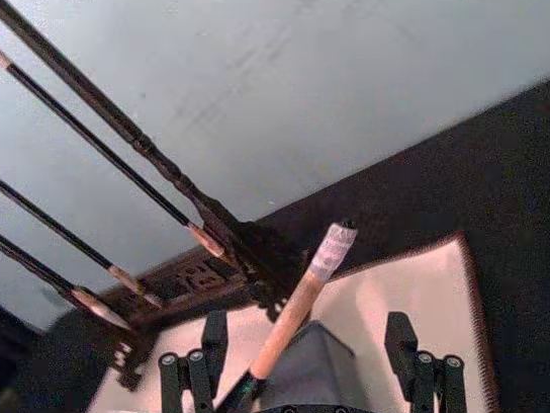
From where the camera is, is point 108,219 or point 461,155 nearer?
point 461,155

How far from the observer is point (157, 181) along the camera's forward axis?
0.57 m

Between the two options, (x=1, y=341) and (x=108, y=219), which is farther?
(x=1, y=341)

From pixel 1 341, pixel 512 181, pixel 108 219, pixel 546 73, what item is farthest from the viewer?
pixel 1 341

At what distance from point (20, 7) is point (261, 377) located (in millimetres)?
446

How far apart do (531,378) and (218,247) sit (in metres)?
0.22

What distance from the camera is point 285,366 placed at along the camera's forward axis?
26.8cm

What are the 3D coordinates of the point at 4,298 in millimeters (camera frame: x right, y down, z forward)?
(-634, 215, 954)

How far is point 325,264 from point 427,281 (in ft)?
0.37

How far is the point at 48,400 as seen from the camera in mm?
645

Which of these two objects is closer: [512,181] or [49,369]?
[512,181]

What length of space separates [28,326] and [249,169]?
2.827ft

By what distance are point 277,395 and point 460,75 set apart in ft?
1.07

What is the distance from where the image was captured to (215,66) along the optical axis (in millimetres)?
422

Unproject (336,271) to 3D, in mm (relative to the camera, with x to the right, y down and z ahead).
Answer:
(58, 61, 373)

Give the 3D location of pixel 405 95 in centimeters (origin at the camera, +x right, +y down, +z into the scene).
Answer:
(13.4, -11.3, 39.9)

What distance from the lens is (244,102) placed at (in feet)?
1.47

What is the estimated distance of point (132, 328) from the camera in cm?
49.2

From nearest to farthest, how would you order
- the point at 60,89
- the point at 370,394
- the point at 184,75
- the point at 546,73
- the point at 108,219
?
1. the point at 370,394
2. the point at 546,73
3. the point at 184,75
4. the point at 60,89
5. the point at 108,219

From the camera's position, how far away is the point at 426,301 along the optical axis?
0.928ft

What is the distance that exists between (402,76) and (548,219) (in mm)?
195

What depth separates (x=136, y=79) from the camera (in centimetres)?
45.5

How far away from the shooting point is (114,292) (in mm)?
433
